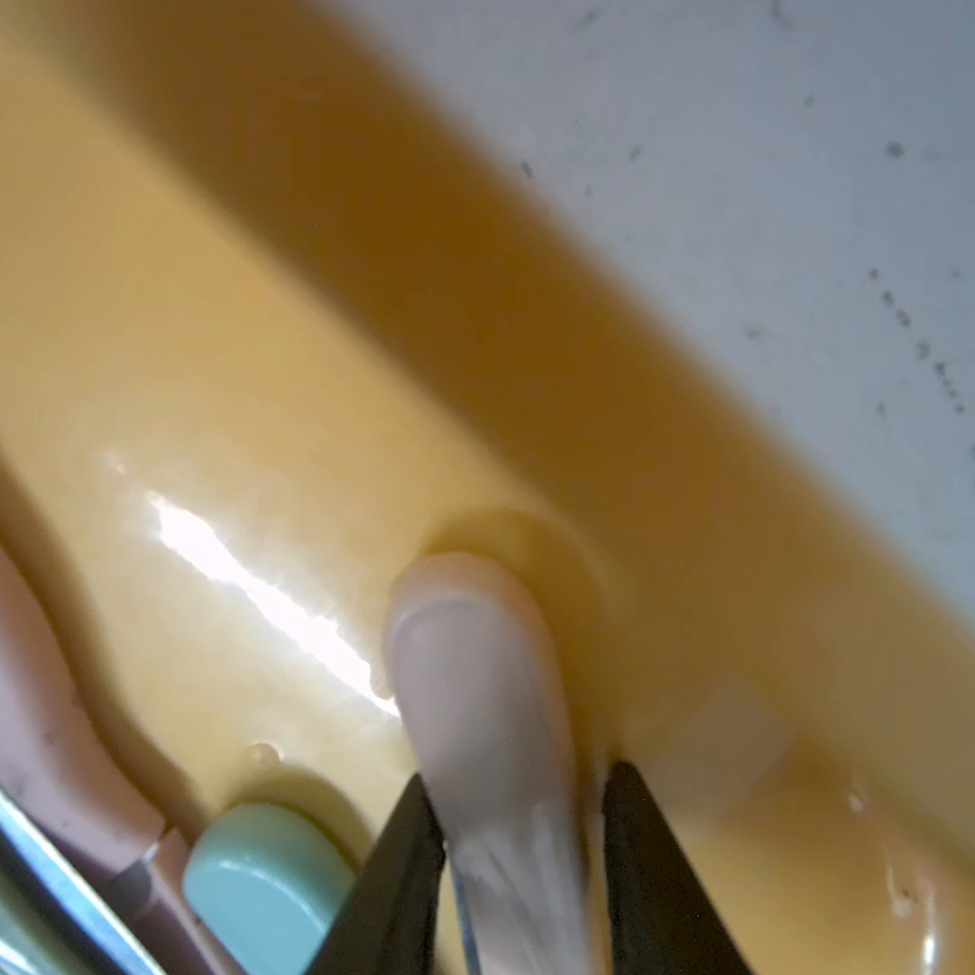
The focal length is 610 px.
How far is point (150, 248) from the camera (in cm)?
7.8
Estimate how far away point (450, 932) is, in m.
0.097
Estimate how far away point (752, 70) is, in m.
0.072
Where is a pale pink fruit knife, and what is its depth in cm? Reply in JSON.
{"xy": [477, 664], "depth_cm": 8.1}
